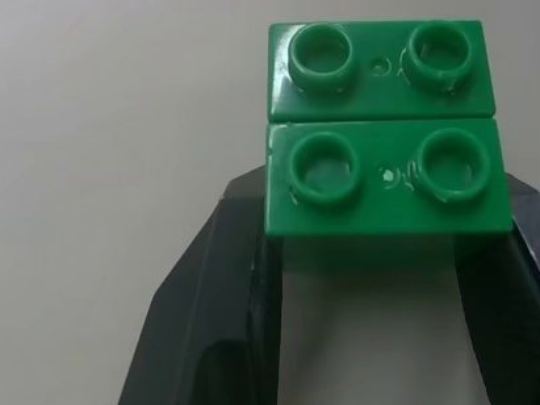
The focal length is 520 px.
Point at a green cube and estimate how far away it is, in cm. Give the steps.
Location: (335, 70)
Endpoints: (268, 72), (488, 68)
Span in the image = sqrt((488 - 268)^2 + (72 - 68)^2) = 220 px
Actual span ≈ 3.3 cm
Depth = focal length * actual span / span in the image = 520 * 3.3 / 220 = 7.8 cm
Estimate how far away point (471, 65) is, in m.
0.075
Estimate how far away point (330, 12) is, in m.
0.116
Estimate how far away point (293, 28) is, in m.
0.080
